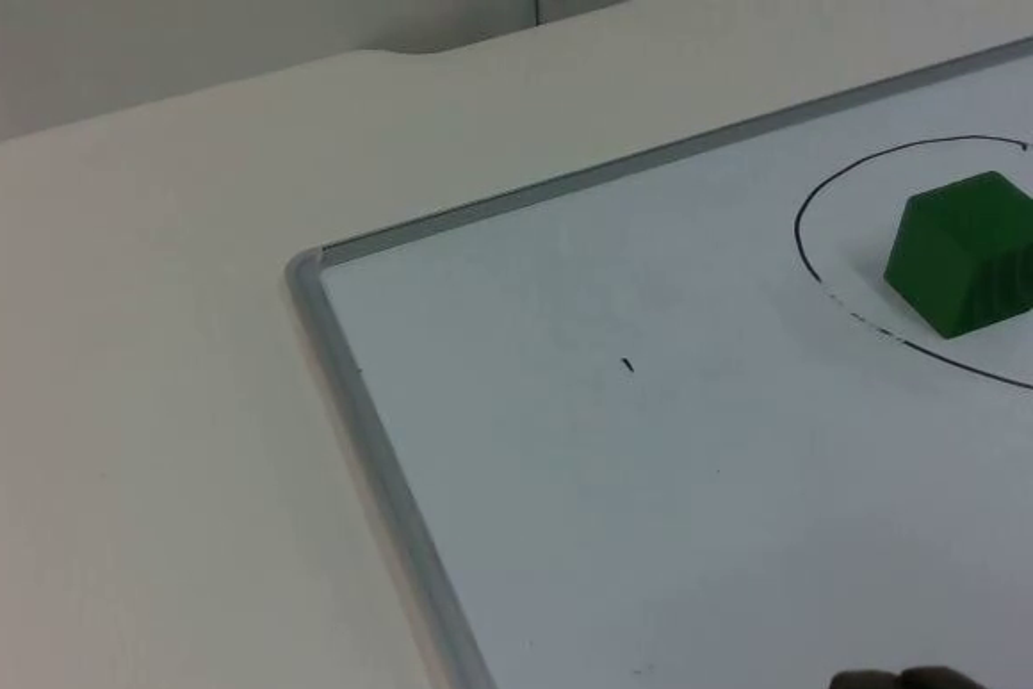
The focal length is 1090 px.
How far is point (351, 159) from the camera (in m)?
0.659
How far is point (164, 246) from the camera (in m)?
0.617
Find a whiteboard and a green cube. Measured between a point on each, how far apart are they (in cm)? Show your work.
Whiteboard: at (695, 479), depth ≈ 47.6 cm
Green cube: at (959, 266), depth ≈ 49.0 cm
Gap in the image plane ≈ 15.2 cm
Depth gap = 49.0 − 47.6 = 1.4 cm
Distance = √(gap in the image plane² + depth gap²) = √(15.2² + 1.4²) = 15.3 cm
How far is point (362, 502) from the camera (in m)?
0.485
